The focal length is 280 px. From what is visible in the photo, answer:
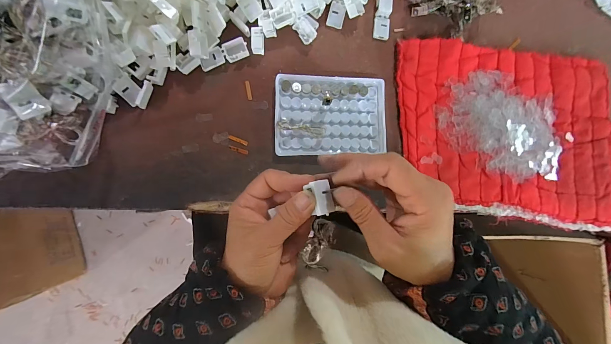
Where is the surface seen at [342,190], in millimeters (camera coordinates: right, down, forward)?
(28, 14, 206)

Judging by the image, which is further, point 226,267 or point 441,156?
point 441,156

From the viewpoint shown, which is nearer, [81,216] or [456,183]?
[456,183]

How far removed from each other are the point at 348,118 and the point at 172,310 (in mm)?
264

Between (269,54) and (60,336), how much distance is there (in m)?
1.16

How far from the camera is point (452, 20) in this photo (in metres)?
0.36

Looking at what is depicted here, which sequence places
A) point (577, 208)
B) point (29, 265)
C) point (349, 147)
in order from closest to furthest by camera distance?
point (349, 147)
point (577, 208)
point (29, 265)

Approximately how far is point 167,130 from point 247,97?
9.5 centimetres

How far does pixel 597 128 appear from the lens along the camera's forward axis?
37.4cm

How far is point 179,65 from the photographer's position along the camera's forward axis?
30.6 centimetres

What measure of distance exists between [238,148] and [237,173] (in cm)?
2.8

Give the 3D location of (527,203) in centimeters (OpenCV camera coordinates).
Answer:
(28.2, 4.0, 35.2)

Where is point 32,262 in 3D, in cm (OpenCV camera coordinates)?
(-71.1, 23.7, 72.1)

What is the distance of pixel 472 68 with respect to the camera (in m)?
0.35

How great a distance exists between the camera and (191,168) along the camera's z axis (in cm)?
30.3

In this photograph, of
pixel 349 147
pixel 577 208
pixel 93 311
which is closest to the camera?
pixel 349 147

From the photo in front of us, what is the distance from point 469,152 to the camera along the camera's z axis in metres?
0.35

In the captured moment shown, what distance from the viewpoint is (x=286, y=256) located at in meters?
0.25

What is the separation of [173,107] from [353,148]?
209 mm

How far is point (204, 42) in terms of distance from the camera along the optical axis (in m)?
0.29

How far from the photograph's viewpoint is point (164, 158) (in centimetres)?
29.9

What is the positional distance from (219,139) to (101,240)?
0.89 meters

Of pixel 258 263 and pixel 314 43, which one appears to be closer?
pixel 258 263
